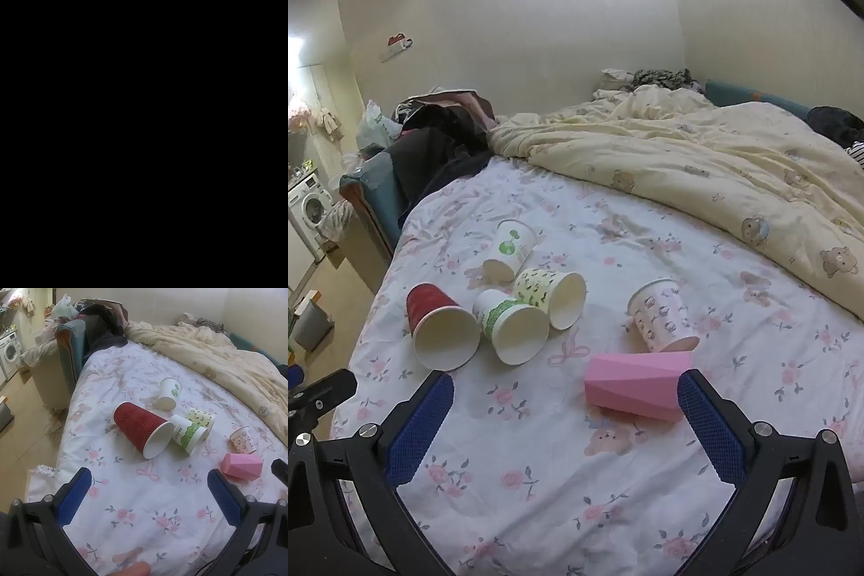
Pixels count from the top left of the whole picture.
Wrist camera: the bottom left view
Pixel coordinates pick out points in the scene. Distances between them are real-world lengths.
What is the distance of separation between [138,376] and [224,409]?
0.343 meters

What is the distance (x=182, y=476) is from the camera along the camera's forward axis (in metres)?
0.270

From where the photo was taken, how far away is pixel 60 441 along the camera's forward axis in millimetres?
799

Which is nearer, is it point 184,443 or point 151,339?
point 184,443

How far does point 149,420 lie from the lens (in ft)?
0.829

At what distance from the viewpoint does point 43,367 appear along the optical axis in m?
0.558

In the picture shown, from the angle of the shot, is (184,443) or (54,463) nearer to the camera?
(184,443)

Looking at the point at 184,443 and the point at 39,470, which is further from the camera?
the point at 39,470

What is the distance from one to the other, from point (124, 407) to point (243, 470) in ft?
1.010

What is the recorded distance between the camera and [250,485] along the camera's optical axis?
0.814 feet

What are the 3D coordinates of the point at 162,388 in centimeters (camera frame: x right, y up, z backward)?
(5.2, 12.5, -37.9)

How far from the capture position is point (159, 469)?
0.905 ft

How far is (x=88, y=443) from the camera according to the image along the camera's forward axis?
279mm

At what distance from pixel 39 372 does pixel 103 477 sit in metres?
0.786

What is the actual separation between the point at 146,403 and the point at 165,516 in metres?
0.304

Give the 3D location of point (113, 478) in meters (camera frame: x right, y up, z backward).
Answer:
(-0.059, -0.087, -0.242)

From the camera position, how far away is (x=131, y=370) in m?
0.496

